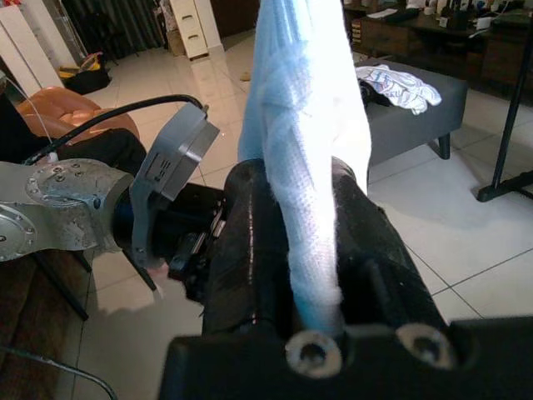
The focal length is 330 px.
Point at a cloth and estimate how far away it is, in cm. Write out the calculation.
Location: (404, 89)
Edges: (390, 100), (404, 72)
Size in pixels = sqrt((404 - 390)**2 + (100 - 72)**2) = 31 px
True size ~ 9.9 cm
Depth = focal length * true size / size in pixels = 330 * 9.9 / 31 = 105.4 cm
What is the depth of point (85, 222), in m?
0.243
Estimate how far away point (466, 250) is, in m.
0.942
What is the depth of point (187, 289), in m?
0.213
